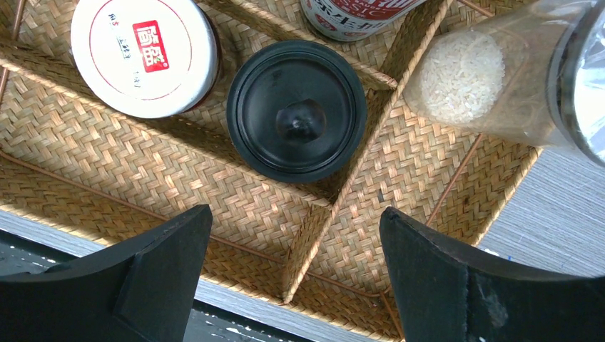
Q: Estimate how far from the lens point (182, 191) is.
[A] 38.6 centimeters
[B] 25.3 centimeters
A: [B] 25.3 centimeters
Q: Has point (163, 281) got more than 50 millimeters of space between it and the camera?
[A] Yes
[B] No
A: [A] Yes
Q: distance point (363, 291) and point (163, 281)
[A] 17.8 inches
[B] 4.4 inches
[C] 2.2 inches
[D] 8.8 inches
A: [D] 8.8 inches
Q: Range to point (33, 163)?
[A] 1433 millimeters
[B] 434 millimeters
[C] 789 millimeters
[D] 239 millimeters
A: [D] 239 millimeters
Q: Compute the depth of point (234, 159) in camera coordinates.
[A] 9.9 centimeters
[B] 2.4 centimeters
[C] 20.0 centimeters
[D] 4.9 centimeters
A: [C] 20.0 centimeters
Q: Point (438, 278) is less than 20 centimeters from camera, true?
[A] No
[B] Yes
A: [B] Yes
